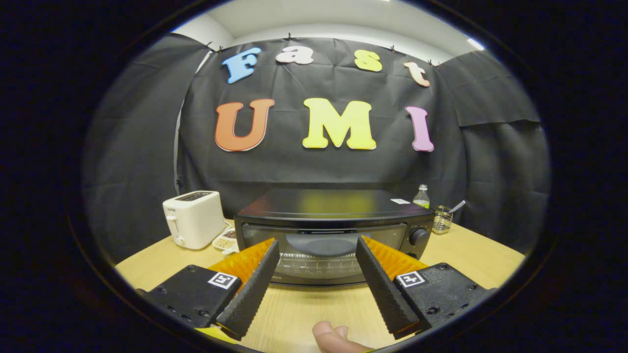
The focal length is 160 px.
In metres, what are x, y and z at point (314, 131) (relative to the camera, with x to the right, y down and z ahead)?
(-0.019, -0.248, 0.692)

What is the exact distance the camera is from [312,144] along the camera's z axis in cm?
69.1

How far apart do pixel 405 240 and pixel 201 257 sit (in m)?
0.480

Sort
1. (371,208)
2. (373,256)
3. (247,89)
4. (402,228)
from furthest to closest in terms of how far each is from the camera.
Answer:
1. (247,89)
2. (371,208)
3. (402,228)
4. (373,256)

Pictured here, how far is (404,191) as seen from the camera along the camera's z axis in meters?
0.719

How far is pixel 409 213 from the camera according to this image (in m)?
0.220

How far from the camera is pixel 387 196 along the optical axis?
35.3cm

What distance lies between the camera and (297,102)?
68.6 cm

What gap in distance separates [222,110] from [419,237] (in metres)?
0.972

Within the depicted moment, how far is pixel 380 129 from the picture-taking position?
2.326 ft

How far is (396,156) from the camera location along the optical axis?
0.708 metres

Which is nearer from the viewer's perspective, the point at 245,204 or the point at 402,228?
the point at 402,228

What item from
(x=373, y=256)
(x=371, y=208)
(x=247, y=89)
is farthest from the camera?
(x=247, y=89)

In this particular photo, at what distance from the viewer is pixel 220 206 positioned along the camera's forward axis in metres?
0.477

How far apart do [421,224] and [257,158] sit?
670 mm

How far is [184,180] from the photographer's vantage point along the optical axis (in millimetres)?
633

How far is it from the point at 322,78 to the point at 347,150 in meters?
0.490

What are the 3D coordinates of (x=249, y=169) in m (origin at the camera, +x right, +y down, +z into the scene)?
(-0.311, -0.045, 0.671)

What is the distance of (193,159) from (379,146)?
0.966 meters

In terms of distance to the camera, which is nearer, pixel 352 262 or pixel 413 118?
pixel 352 262

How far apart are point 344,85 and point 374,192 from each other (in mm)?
681

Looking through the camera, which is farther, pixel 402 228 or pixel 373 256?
pixel 402 228

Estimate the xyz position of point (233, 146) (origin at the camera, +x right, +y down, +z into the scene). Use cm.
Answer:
(-40.4, -17.3, 66.3)
